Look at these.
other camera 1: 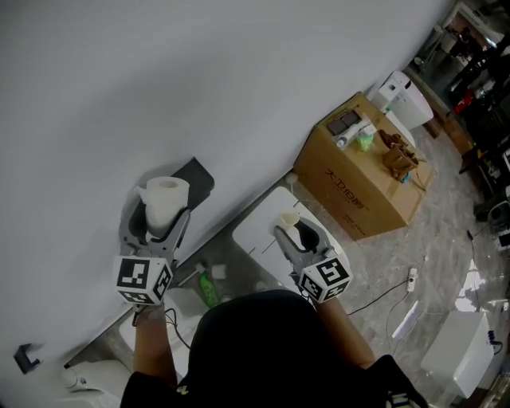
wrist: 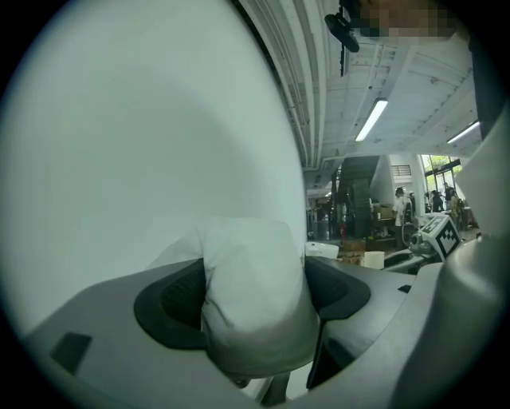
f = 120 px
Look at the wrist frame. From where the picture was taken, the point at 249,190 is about 1ft away.
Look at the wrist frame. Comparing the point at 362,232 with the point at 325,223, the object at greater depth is the point at 325,223.
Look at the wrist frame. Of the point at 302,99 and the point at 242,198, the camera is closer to the point at 242,198.
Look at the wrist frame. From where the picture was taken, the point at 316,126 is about 7ft away.
